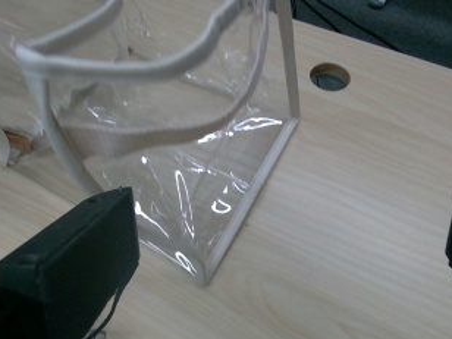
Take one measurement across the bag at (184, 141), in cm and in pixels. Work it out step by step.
True size: about 28.4 cm
Edges: (12, 141), (286, 141)
Size in the image = 286 - 12 = 274 px
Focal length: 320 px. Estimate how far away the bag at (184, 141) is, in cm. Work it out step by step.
Depth = focal length * true size / size in the image = 320 * 28.4 / 274 = 33.2 cm
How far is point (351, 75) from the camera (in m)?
0.39
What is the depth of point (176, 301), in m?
0.26
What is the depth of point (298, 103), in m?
0.33
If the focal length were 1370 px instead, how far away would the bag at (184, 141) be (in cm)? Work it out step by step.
Depth = focal length * true size / size in the image = 1370 * 28.4 / 274 = 142.0 cm
